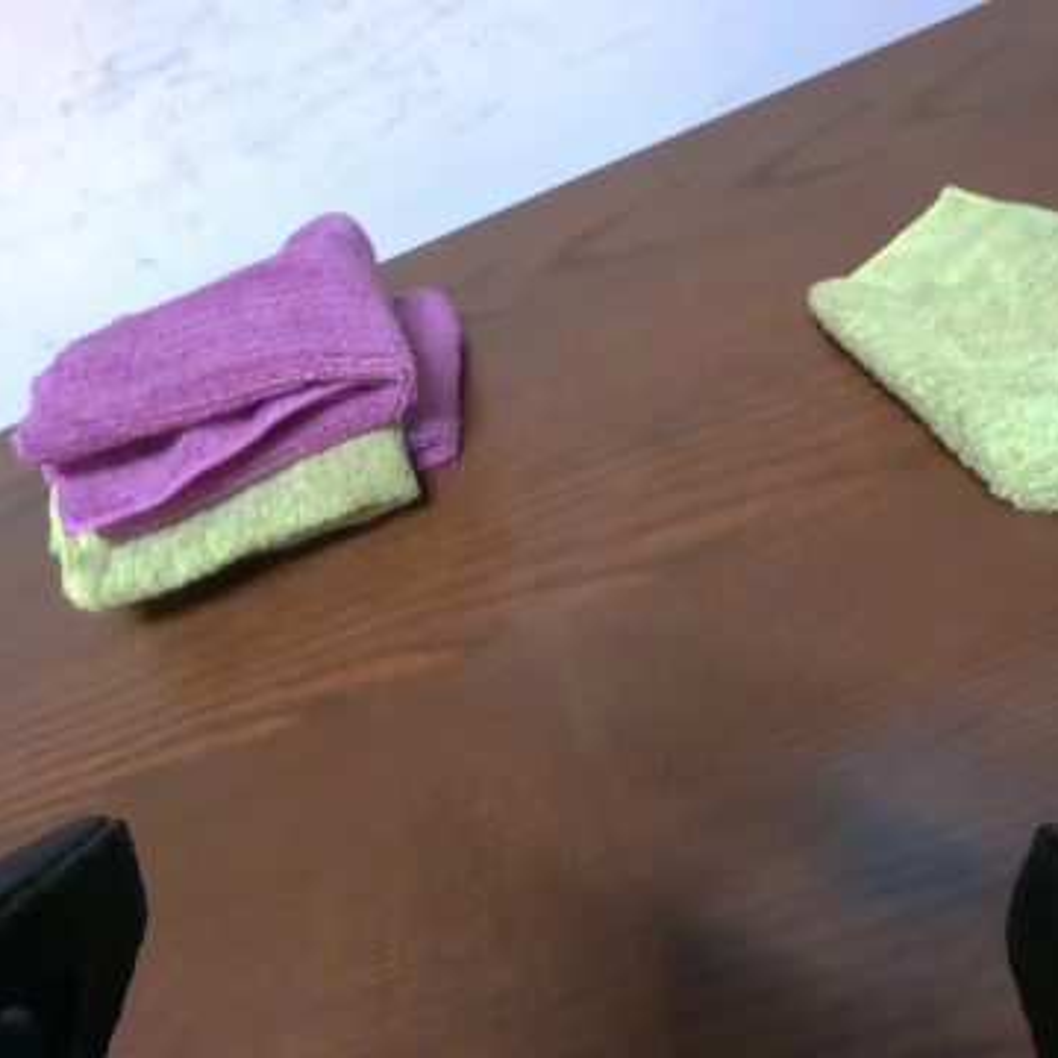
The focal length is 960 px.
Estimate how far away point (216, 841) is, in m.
0.307
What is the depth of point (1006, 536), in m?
0.288
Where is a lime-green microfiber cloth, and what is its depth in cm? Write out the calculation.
Position in the image: (354, 483)
Endpoints: (60, 561), (415, 478)
Size in the image = √((415 - 60)² + (561 - 478)²) = 365 px
Real size ≈ 14.1 cm
Distance = focal length × real size / size in the image = 960 × 14.1 / 365 = 37.1 cm
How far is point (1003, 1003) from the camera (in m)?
0.201
